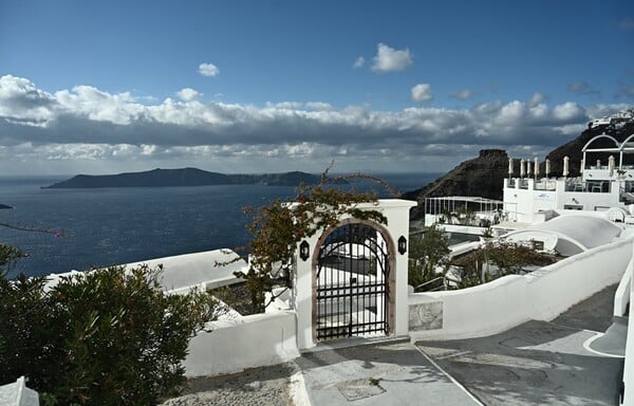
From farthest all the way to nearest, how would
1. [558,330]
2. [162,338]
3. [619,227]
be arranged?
[619,227], [558,330], [162,338]

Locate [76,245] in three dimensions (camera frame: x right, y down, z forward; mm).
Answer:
(-35040, 6238, 64375)

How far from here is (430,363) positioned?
22.7 feet

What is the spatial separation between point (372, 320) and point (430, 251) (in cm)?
463

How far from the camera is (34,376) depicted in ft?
11.4

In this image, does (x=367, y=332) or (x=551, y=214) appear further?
(x=551, y=214)

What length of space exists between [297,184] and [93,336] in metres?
4.84

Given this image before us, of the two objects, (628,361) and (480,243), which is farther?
(480,243)

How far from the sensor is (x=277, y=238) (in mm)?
7188

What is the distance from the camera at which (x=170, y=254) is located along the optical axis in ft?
188

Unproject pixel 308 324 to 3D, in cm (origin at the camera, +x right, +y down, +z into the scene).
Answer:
(-15, 201, 734)

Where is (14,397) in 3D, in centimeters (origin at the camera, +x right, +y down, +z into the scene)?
(-175, 112, 255)

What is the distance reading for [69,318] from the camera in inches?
140

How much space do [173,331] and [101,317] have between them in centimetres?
79

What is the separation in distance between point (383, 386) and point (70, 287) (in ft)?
14.2

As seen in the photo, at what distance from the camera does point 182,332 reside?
4195 millimetres

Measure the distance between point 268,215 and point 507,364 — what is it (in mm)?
4563

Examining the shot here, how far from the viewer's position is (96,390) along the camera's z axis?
3.49 metres

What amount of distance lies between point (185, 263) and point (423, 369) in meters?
6.93

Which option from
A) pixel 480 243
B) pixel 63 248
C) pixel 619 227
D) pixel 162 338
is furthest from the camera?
pixel 63 248

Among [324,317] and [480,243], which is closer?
[324,317]

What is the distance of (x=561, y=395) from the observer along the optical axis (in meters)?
6.02

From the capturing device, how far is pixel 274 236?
724 centimetres
